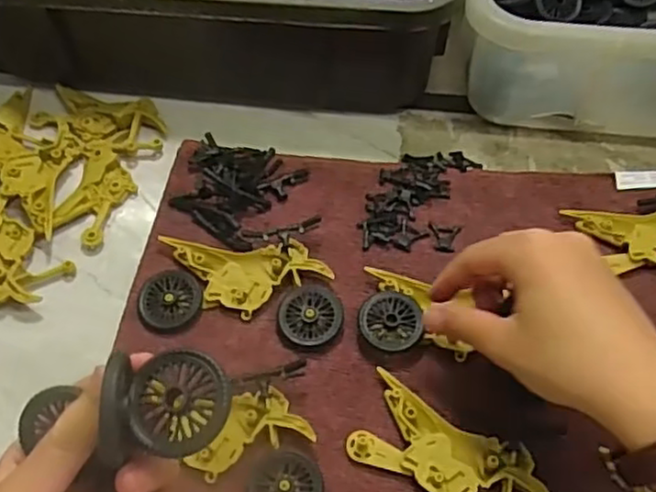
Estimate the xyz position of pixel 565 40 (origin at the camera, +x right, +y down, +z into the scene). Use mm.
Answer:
(142, -123, 406)

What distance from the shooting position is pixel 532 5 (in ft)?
1.697

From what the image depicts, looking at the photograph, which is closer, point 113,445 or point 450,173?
point 113,445

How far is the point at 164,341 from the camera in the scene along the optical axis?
0.385 meters

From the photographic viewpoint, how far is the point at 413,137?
0.481 meters

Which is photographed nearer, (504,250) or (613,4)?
(504,250)

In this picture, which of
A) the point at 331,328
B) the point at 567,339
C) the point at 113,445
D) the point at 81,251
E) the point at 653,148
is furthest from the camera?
the point at 653,148

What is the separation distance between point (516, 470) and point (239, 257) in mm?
195

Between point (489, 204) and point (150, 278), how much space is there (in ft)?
0.721

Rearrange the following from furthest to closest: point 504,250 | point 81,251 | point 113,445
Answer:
point 81,251, point 504,250, point 113,445

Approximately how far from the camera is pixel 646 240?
417mm

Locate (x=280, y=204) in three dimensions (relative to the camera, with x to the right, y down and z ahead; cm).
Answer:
(-3.1, -2.7, 44.0)

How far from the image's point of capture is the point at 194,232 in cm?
42.3

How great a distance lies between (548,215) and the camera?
43.4 centimetres

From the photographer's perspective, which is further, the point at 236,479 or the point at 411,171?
the point at 411,171

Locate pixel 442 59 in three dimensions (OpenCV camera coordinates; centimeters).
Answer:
(8.6, -13.9, 50.4)

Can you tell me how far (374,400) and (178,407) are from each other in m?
0.151

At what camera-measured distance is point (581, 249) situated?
0.299 meters

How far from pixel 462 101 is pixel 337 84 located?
9.3cm

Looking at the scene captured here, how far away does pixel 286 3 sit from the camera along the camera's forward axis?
404 mm

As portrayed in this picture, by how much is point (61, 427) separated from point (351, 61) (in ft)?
1.055

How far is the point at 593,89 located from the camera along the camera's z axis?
1.469ft

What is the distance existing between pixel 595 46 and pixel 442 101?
11.8 centimetres
